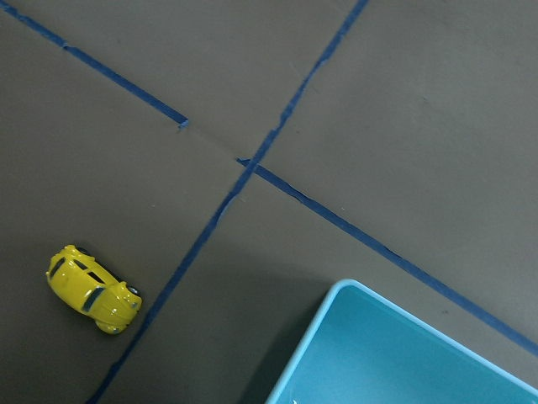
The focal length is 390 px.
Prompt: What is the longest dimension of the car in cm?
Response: Around 9.6 cm, longest side.

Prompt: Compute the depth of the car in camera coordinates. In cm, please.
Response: Around 36.1 cm.

